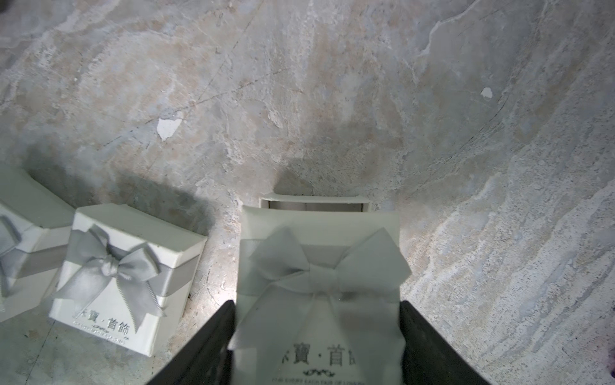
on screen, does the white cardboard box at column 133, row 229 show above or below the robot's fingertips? above
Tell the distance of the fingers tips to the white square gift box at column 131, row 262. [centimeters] 12.5 cm
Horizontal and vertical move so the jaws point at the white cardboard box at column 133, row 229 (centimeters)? left: 12.1 cm, up: 0.2 cm
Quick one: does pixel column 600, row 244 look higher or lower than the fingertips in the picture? higher
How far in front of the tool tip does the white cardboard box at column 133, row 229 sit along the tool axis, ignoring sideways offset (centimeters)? 5.4 cm
